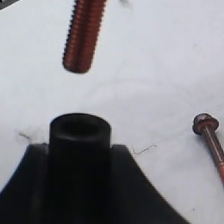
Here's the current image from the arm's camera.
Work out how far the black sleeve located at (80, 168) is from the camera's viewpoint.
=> ~10.8 cm
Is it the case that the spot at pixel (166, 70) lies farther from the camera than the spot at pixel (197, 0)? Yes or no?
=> No
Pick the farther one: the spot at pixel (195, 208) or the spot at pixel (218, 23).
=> The spot at pixel (218, 23)
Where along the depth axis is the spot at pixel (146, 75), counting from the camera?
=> ~39.1 cm
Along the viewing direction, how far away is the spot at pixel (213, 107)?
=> ~33.7 cm
